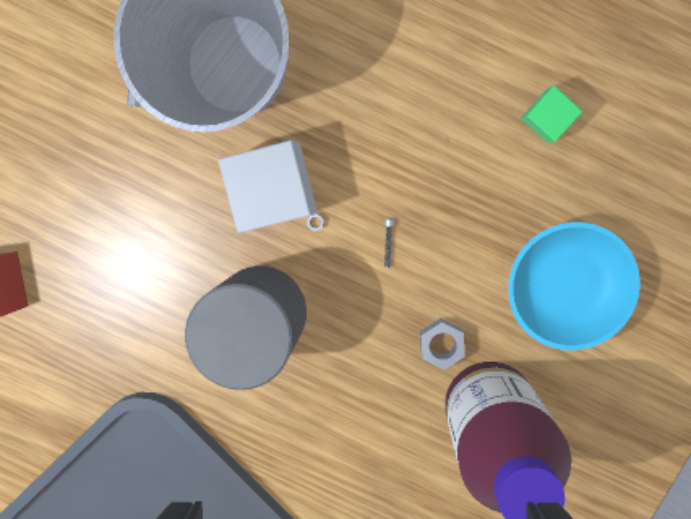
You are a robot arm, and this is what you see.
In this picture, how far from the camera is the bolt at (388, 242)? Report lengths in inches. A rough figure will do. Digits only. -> 18
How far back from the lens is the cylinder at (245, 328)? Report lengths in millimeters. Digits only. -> 384
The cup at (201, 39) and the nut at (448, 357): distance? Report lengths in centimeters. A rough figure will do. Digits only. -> 24
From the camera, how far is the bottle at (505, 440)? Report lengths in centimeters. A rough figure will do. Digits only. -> 35
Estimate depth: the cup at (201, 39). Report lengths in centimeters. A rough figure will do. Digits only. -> 44
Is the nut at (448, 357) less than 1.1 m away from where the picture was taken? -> yep
